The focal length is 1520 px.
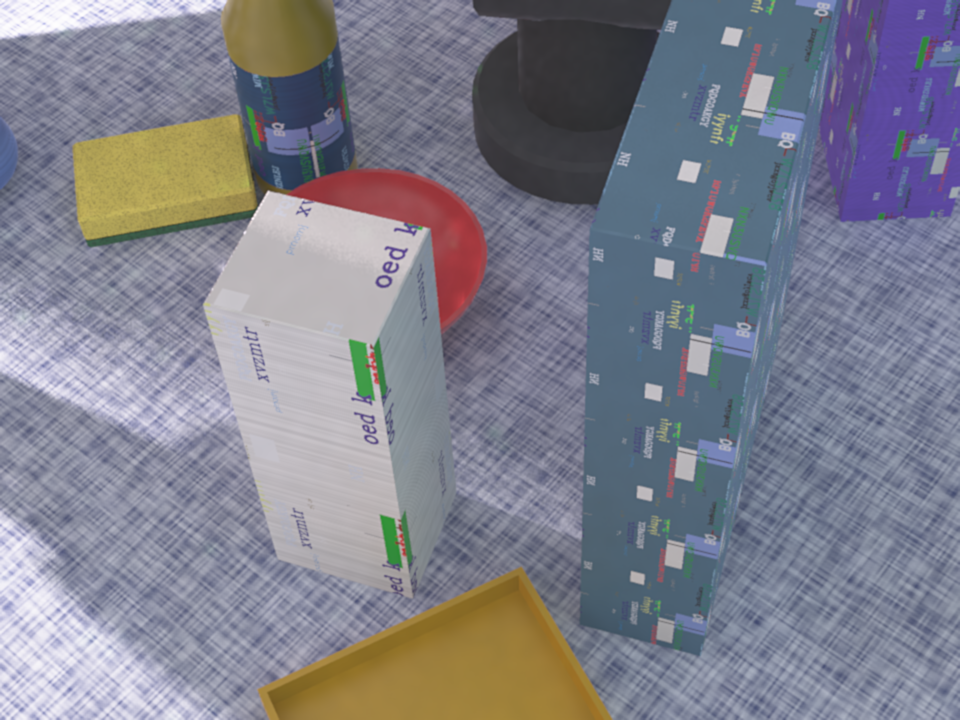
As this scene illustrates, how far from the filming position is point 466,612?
740mm

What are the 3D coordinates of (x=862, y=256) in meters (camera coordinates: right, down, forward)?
(0.219, -0.059, 0.872)

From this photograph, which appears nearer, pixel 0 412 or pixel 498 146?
pixel 0 412

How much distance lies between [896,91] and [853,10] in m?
0.057

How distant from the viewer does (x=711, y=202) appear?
1.688 ft

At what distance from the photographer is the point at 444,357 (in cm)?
84.1

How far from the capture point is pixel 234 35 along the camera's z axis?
2.690 ft

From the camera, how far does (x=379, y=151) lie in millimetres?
939

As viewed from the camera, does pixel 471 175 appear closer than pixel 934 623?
No

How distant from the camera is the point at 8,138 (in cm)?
90.5

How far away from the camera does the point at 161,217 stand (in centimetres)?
89.2

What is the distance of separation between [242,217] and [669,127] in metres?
0.424

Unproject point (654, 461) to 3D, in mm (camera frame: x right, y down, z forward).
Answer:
(70, 41, 607)

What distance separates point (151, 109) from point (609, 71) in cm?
30.4

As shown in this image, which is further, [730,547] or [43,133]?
[43,133]

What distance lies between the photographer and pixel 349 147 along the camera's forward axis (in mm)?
903

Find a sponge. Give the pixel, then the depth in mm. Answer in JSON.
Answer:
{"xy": [163, 180], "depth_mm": 897}

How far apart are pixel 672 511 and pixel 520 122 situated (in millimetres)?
341
